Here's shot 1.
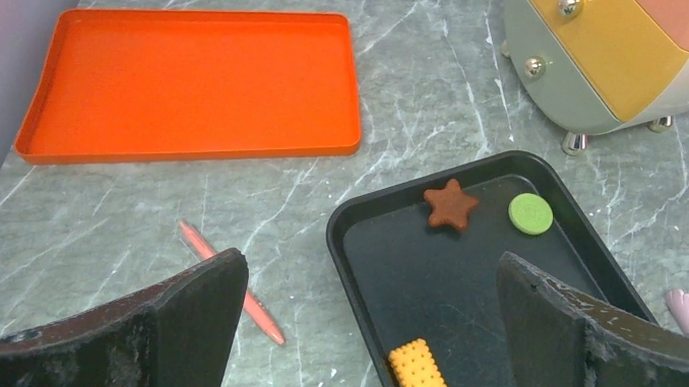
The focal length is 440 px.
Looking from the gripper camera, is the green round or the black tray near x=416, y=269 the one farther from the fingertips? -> The green round
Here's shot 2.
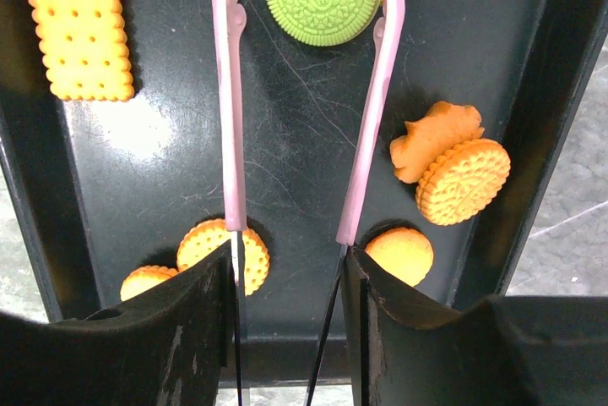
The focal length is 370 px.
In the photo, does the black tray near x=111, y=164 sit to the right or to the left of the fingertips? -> Left
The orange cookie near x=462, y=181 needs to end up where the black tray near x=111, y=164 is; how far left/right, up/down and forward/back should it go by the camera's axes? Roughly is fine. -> Left 17 centimeters / up 1 centimeter / forward 0 centimeters
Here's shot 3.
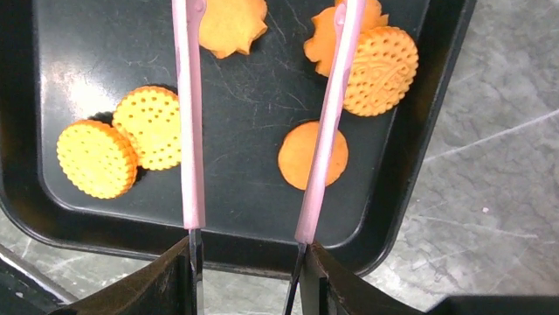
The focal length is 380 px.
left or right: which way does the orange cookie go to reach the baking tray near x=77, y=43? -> Left
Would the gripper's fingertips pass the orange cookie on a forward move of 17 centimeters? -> Yes
